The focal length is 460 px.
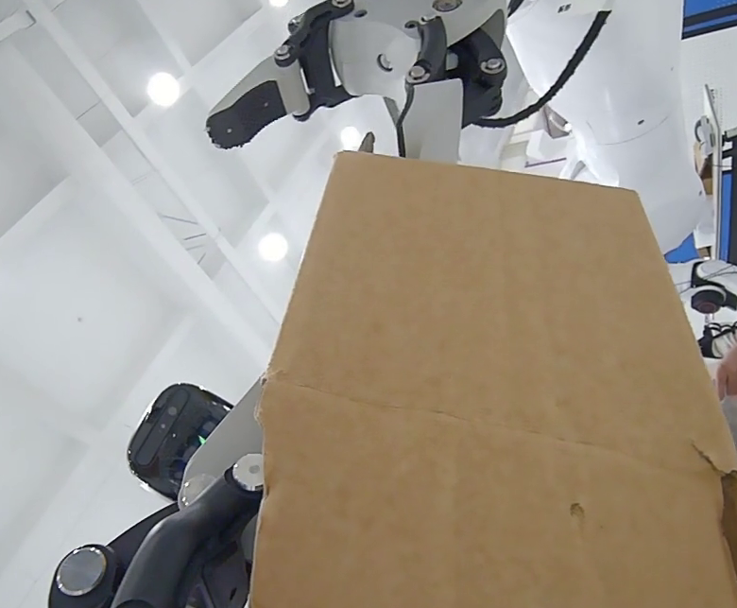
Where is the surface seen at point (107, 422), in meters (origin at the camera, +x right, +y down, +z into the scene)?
(-2.142, 0.952, 3.346)

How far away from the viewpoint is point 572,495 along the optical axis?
0.067 meters

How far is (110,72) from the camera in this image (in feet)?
11.240

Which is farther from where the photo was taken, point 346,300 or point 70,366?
point 70,366

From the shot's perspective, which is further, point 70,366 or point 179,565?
point 70,366

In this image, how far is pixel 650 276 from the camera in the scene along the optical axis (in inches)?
3.93

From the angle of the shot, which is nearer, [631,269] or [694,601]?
[694,601]

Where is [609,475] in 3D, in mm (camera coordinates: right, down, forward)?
(36, 26, 69)

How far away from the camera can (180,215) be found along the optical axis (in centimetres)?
383.0

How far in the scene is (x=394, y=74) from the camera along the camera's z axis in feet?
0.689

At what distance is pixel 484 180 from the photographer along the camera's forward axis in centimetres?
11.8

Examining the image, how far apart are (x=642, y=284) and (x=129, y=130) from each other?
4089 mm

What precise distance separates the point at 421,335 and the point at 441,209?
1.55 inches

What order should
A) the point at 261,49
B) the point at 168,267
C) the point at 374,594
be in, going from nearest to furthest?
the point at 374,594 < the point at 168,267 < the point at 261,49

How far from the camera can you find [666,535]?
0.065m

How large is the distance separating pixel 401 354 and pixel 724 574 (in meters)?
0.056

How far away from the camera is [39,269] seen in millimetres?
3023

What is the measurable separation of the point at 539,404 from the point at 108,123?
4196mm

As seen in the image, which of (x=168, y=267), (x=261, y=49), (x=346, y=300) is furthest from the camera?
(x=261, y=49)

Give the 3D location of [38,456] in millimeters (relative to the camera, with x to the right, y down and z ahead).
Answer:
(-2472, 1126, 2979)

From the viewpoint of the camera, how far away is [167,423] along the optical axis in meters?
0.558

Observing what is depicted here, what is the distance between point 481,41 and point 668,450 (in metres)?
0.179

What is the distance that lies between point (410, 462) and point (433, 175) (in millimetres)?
77
